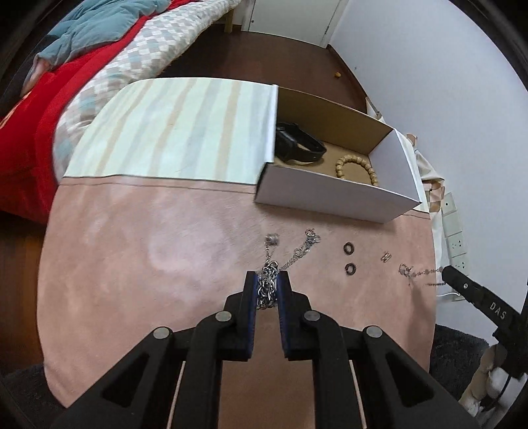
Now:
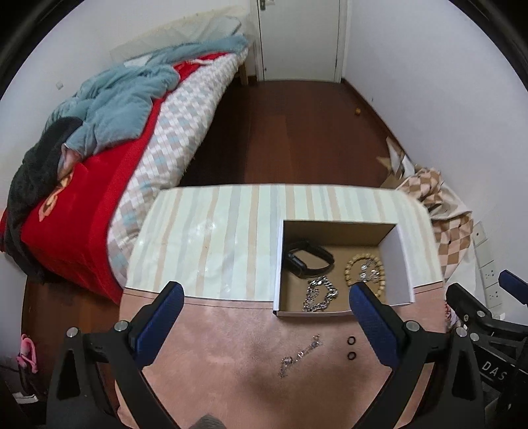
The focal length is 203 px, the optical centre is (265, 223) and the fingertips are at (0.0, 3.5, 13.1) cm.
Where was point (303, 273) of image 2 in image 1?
[291, 155]
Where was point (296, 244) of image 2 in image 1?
[283, 124]
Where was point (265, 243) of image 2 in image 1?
[244, 125]
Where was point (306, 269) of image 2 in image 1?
[296, 148]
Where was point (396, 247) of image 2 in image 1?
[393, 149]
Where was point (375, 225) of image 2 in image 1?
[374, 122]
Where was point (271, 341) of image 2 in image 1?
[246, 237]
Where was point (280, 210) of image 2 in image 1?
[264, 99]
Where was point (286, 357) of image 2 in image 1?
[268, 261]
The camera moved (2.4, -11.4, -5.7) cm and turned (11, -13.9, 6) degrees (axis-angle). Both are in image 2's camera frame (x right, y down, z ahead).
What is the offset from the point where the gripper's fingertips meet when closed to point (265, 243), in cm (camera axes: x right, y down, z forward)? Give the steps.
Same point in image 1: (244, 125)
Lens distortion: too large to triangulate
Depth by eye ≈ 32.7 cm
Right of the camera = (x - centre x) · depth / focal length = (265 - 265) · 32.7 / 203 = 0.0 cm
Down from the camera = (y - centre y) · depth / focal length = (243 - 223) · 32.7 / 203 = 3.2 cm
From the fingertips = (right, down, depth) - fingertips = (0.0, 3.2, 32.7) - (0.0, 3.5, 13.1) = (0.0, -0.3, 19.6) cm
Between the fingers? no
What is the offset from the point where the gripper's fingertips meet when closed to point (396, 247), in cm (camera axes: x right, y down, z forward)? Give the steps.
Same point in image 1: (393, 149)
Lens distortion: too large to triangulate
Depth by eye ≈ 25.0 cm
Right of the camera ≈ 19.2 cm
Down from the camera ≈ 3.5 cm
From the fingertips = (right, down, depth) - fingertips = (19.2, 3.5, 25.0) - (0.0, 3.5, 13.1) = (19.2, 0.0, 11.9) cm
Between the fingers? no
